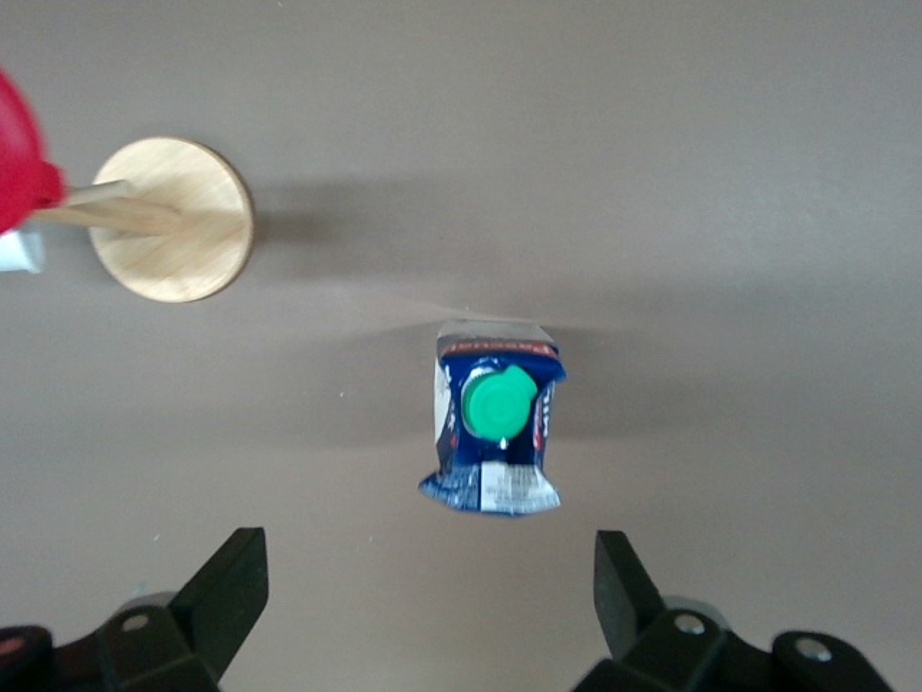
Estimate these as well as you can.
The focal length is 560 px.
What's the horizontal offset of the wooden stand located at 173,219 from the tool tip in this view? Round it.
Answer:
21 cm to the left.
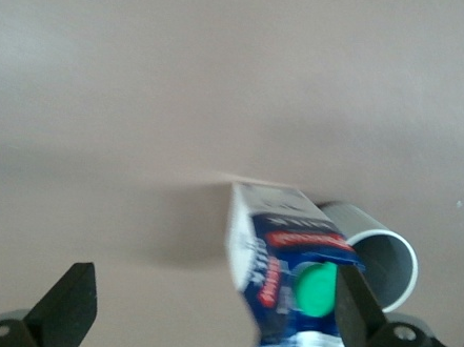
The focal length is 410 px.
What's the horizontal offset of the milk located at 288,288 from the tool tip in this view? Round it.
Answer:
4 cm to the right.
